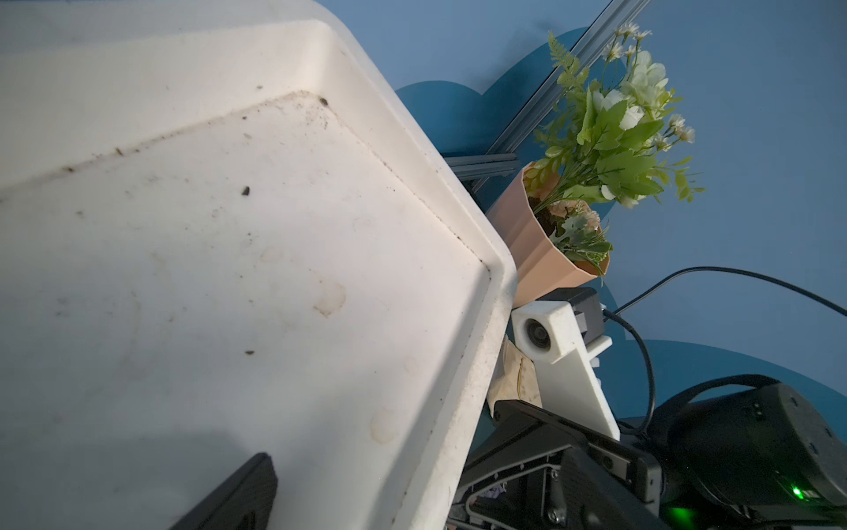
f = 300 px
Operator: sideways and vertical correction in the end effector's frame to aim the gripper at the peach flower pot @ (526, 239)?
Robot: 0.151 m right, 0.042 m down.
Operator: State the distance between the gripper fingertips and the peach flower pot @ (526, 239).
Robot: 0.369 m.
